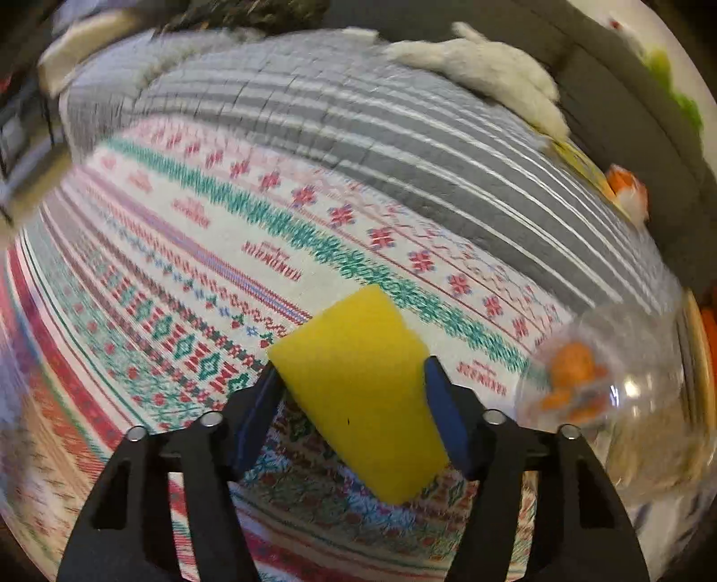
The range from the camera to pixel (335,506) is 10.2 centimeters.
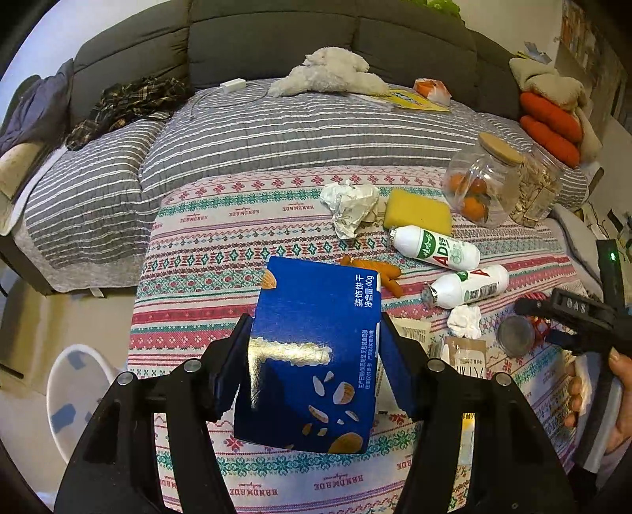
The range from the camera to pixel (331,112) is 38.9 centimeters.
